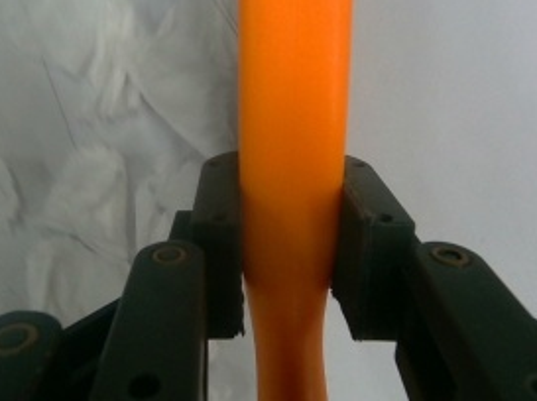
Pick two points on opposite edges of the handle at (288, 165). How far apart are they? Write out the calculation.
Real span ≈ 2.1 cm
Edge pixels: (238, 165), (343, 165)
Apparent span = 343 - 238 = 105 px
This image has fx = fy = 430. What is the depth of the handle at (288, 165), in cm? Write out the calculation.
Distance = focal length · real span / apparent span = 430 · 2.1 / 105 = 8.6 cm
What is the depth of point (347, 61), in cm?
8.4
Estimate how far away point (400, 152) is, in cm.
16.6
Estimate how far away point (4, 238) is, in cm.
14.9
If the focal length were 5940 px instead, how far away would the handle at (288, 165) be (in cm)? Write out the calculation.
Distance = focal length · real span / apparent span = 5940 · 2.1 / 105 = 118.8 cm
